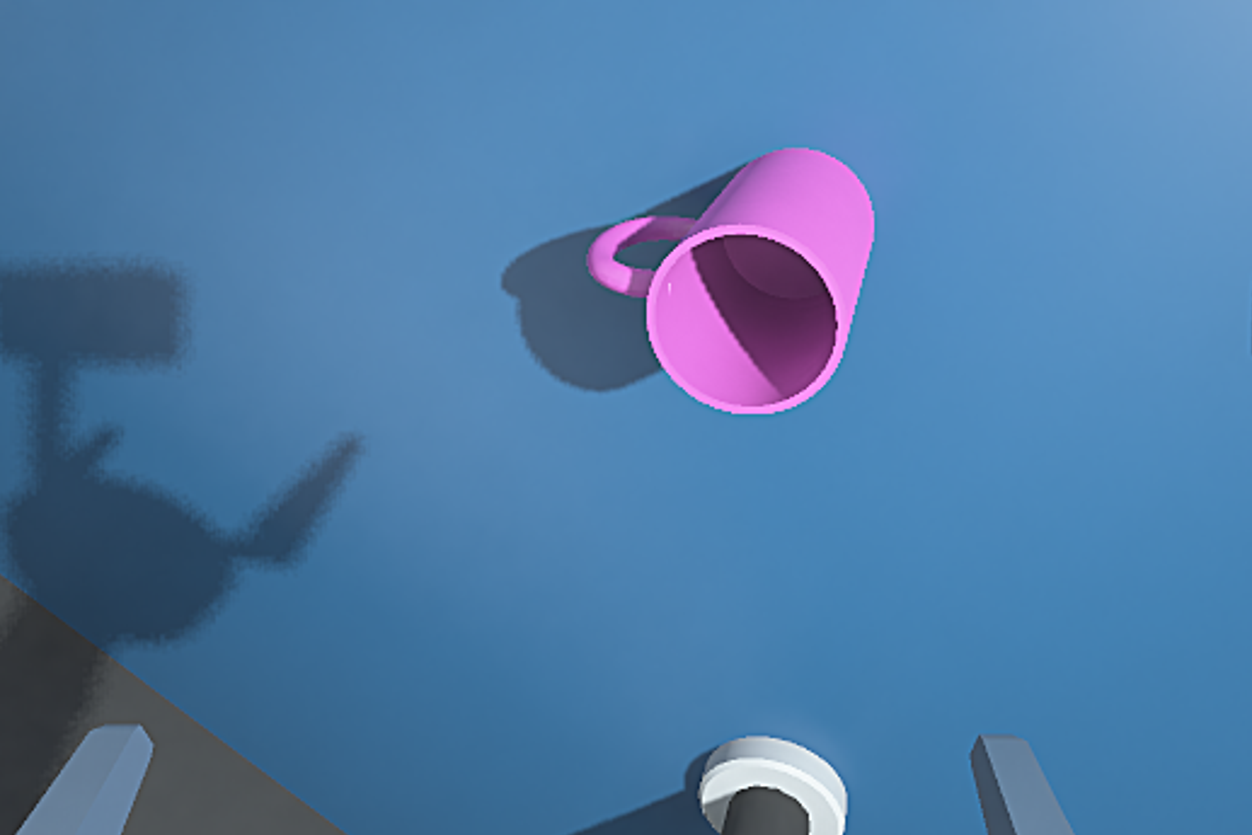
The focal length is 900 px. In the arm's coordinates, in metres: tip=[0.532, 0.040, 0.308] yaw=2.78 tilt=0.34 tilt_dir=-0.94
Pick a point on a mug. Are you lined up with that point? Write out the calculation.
Mug: at (754, 289)
Where the gripper would land: (846, 146)
Gap right in the picture ~ -0.032 m
Gap up in the picture ~ -0.063 m
Picture right, in the arm's axes = (cos(yaw), sin(yaw)) = (cos(2.78), sin(2.78)) = (-0.935, 0.354)
Picture up, in the arm's axes = (-sin(yaw), cos(yaw)) = (-0.354, -0.935)
Move = gap right * picture right + gap up * picture up = -0.032 * (-0.935, 0.354) + (-0.063) * (-0.354, -0.935) = (0.052, 0.048) m
New position = tip + move = (0.532, 0.040) + (0.052, 0.048) = (0.584, 0.088) m
Length of the move = sqrt(0.052**2 + 0.048**2) = 0.071 m
Lined up (within 0.02 m)? 0.071 >= 0.02, so no
